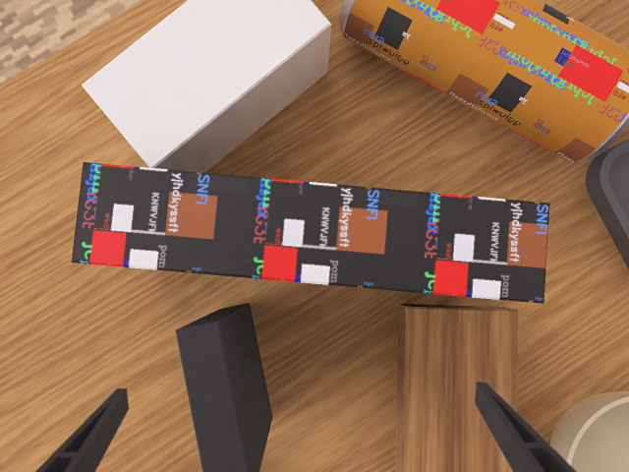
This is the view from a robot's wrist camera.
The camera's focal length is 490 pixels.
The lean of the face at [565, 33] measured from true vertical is 75°.
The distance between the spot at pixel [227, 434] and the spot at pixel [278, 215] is 7 cm.
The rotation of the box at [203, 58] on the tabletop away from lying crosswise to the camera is 40°.
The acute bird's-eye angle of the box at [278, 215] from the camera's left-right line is 5°.
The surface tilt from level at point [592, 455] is 0°.
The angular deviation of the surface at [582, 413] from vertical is 10°.
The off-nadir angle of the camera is 4°.
